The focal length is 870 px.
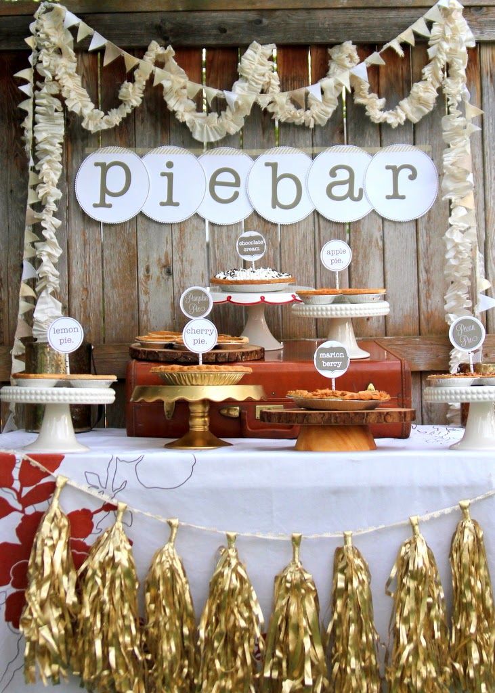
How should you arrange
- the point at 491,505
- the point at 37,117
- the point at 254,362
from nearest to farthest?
the point at 491,505 → the point at 254,362 → the point at 37,117

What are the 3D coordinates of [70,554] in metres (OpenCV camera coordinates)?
(-0.41, 0.48, 2.04)

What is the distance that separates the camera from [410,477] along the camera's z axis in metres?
2.05

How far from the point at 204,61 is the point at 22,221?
0.86m

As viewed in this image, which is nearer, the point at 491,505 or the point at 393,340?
the point at 491,505

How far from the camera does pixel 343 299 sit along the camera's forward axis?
2.64 m

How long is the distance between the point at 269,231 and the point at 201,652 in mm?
1583

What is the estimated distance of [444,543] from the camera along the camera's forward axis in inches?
80.2

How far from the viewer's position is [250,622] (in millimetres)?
1972

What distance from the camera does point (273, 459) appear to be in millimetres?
2074

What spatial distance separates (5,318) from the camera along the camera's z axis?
3.09 m

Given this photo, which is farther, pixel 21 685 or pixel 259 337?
pixel 259 337

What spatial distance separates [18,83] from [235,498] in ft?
6.07

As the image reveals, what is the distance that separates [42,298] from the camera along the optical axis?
296cm

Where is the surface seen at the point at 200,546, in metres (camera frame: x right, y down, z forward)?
(-0.11, 0.47, 2.06)

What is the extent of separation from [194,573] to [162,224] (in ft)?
4.68

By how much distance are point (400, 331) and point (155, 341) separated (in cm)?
99

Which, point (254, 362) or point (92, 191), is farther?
point (92, 191)

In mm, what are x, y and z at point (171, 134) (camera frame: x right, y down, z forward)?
(-269, -752, 3100)

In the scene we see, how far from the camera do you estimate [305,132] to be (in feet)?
10.2

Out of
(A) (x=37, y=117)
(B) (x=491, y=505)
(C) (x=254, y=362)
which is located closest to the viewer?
(B) (x=491, y=505)

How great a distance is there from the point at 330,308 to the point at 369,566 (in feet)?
2.71

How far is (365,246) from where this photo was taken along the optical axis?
10.1 feet
